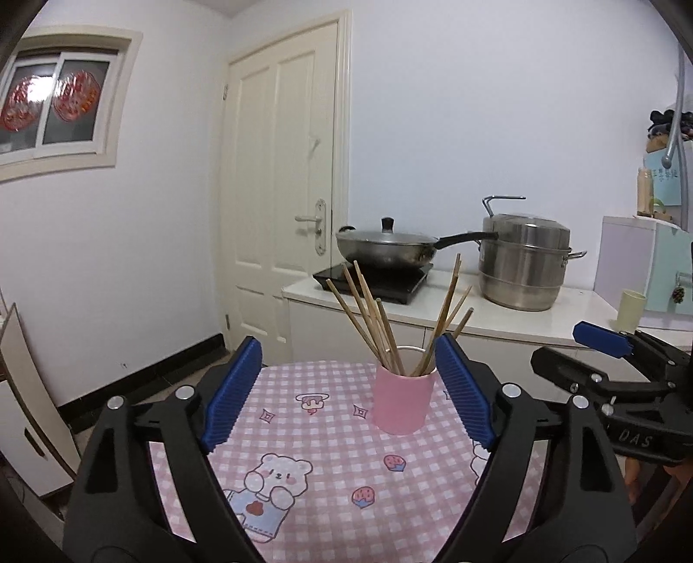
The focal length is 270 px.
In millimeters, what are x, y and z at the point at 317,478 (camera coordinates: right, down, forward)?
(-36, 249, 244)

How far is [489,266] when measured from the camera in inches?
25.53

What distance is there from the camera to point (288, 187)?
1.232m

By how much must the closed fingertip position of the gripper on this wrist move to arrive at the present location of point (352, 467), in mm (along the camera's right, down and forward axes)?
(5, 211, 133)

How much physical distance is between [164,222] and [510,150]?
1.631 metres

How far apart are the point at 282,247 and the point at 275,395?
100.4 centimetres

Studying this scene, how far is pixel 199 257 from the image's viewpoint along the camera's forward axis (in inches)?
57.09

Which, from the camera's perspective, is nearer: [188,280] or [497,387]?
[497,387]

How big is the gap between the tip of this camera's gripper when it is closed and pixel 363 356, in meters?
0.552

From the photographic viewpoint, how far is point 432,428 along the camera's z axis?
0.327m

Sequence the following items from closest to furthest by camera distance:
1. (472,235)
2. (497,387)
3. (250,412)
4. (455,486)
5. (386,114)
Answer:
(497,387) → (455,486) → (250,412) → (472,235) → (386,114)

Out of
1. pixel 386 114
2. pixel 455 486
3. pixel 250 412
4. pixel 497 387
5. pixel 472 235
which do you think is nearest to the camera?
pixel 497 387

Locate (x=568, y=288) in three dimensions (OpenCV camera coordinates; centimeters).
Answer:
(83.2, 7.7, 76.3)

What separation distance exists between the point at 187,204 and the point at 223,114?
61.9 centimetres

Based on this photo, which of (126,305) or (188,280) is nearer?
(126,305)

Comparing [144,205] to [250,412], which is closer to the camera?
[250,412]

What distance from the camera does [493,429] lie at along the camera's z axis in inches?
2.46

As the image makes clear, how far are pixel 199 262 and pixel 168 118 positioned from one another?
886 millimetres

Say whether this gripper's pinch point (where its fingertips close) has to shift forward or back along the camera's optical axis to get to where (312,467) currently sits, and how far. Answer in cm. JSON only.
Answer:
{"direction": "forward", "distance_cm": 13.1}

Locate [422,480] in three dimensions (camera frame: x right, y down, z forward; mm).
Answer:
(88, 254, 237)

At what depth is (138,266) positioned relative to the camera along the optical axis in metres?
1.063

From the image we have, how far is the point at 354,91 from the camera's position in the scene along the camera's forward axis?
3.243 ft

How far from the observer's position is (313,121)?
43.07 inches

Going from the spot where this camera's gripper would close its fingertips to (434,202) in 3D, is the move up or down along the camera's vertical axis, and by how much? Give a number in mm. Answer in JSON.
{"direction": "up", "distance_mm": 285}

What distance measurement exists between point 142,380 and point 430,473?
1.645m

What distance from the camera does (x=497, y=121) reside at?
30.45 inches

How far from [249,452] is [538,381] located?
1.840ft
